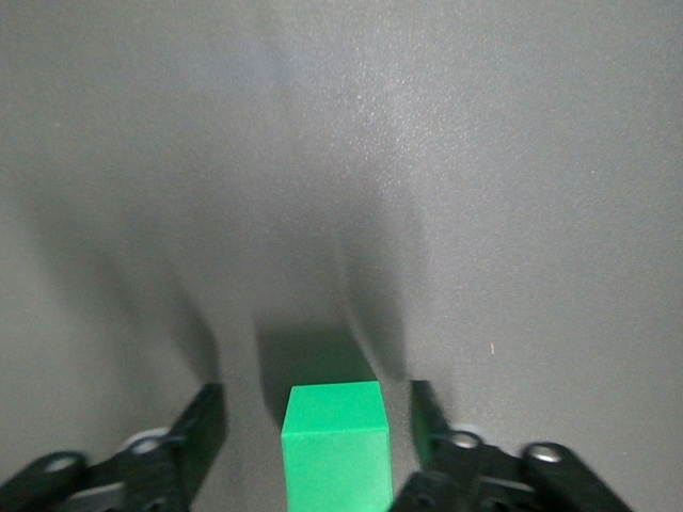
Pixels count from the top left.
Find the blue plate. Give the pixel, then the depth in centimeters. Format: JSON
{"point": null, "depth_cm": null}
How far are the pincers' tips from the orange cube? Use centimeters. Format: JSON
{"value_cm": null}
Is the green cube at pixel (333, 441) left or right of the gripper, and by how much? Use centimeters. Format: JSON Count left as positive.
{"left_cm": -0.7}
